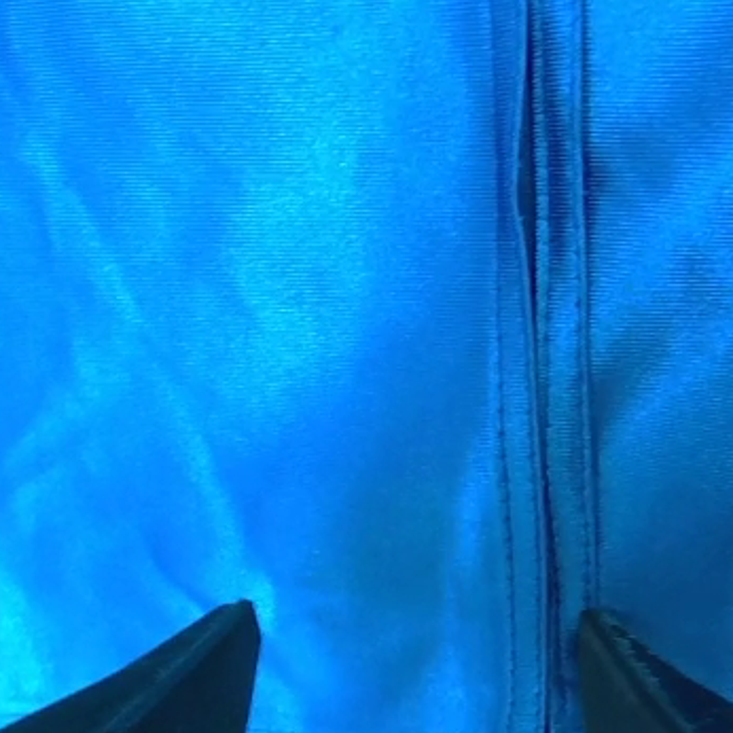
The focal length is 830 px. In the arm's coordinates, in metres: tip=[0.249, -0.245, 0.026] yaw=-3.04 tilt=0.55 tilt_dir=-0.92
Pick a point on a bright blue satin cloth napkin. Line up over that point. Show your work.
Bright blue satin cloth napkin: at (407, 312)
Going straight down, the gripper lands at: (435, 596)
Gap right in the image ~ -0.005 m
Gap up in the image ~ 0.054 m
Image right, in the arm's axes = (cos(yaw), sin(yaw)) = (cos(-3.04), sin(-3.04)) = (-0.995, -0.101)
Image up, in the arm's axes = (-sin(yaw), cos(yaw)) = (0.101, -0.995)
Move = gap right * image right + gap up * image up = -0.005 * (-0.995, -0.101) + 0.054 * (0.101, -0.995) = (0.010, -0.053) m
Goal = tip + move = (0.249, -0.245) + (0.010, -0.053) = (0.259, -0.298) m
Length of the move = sqrt(0.010**2 + (-0.053)**2) = 0.054 m
Already lined up (within 0.02 m)? 0.054 >= 0.02, so no
